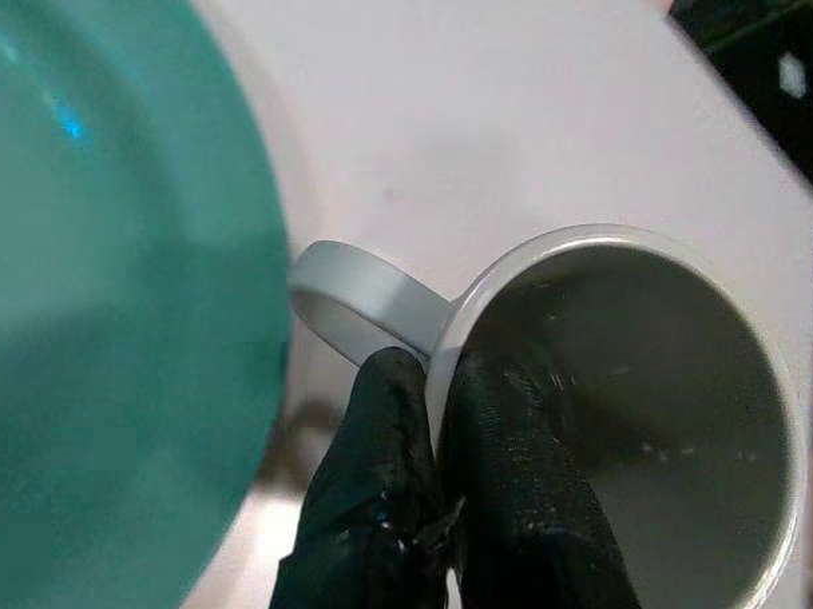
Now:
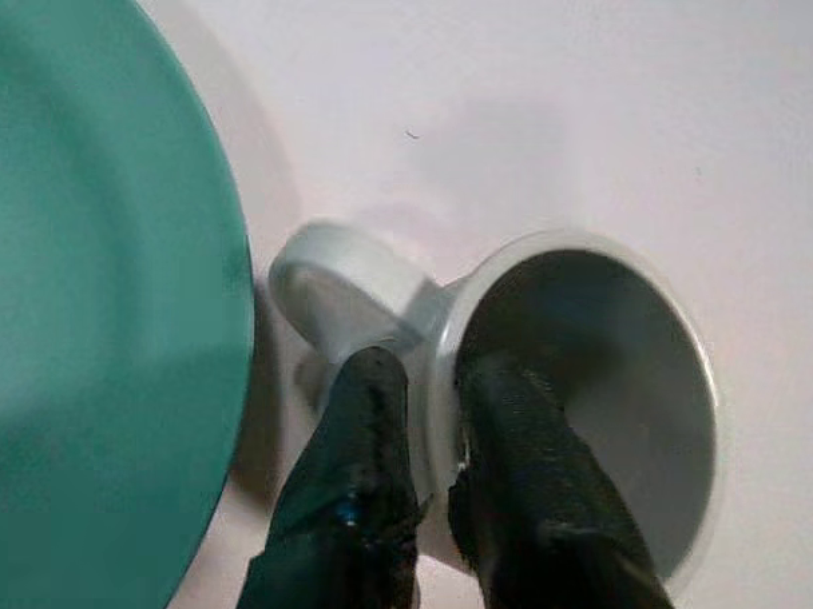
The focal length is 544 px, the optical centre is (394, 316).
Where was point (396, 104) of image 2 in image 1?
[386, 164]
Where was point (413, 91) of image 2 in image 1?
[403, 154]
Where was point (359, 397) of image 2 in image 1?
on the gripper
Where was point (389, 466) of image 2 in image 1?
on the gripper
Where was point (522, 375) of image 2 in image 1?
on the gripper
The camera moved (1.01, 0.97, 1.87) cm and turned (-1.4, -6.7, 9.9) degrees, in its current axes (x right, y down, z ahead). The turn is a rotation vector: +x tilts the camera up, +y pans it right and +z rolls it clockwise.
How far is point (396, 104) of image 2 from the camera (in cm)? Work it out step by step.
In image 1: (386, 164)
Lens distortion: small
Corrected for the turn = (386, 164) rotated by (1.4, 6.7, -9.9) degrees = (422, 147)
Shift in y = 147 − 104 = 43 px
Pixels from centre = 147 − 316 = -169 px
Depth = (focal length × move down − pixels from centre × move ahead) ÷ shift = (544 × 0.97 − (-169) × 1.87) ÷ 43 = (527.68 − (-316.03)) ÷ 43 = 843.71 ÷ 43 = 19.6 cm
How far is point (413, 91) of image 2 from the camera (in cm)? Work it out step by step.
In image 1: (403, 154)
Lens distortion: small
Corrected for the turn = (403, 154) rotated by (1.4, 6.7, -9.9) degrees = (437, 134)
Shift in y = 134 − 91 = 43 px
Pixels from centre = 134 − 316 = -182 px
Depth = (focal length × move down − pixels from centre × move ahead) ÷ shift = (544 × 0.97 − (-182) × 1.87) ÷ 43 = (527.68 − (-340.34)) ÷ 43 = 868.02 ÷ 43 = 20.2 cm
